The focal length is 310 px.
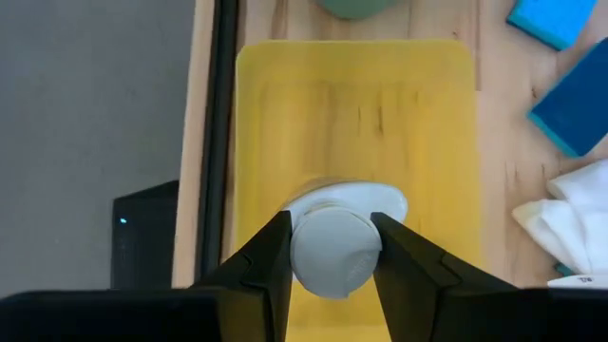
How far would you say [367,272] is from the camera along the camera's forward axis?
0.091 metres

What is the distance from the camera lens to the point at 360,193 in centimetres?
11.4

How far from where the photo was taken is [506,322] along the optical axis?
0.044 metres

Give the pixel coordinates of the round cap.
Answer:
(332,248)

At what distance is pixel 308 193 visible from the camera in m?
0.111

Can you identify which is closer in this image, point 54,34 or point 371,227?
point 371,227

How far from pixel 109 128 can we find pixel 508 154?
4.307 feet

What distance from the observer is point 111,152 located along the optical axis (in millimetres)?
1173

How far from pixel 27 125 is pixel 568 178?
161.8 cm

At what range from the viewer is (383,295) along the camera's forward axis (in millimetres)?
91

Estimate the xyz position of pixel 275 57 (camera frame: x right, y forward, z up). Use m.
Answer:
(-0.027, 0.274, 0.104)

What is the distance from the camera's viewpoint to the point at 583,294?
3.5 centimetres

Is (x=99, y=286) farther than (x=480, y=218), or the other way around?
(x=99, y=286)

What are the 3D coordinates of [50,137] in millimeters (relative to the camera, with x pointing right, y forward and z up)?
(-990, 1182, 143)

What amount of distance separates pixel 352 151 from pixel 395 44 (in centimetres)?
10.3

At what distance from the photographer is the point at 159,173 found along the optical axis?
1159 millimetres

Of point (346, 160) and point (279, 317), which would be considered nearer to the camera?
point (279, 317)

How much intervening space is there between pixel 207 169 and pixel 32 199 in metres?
1.291
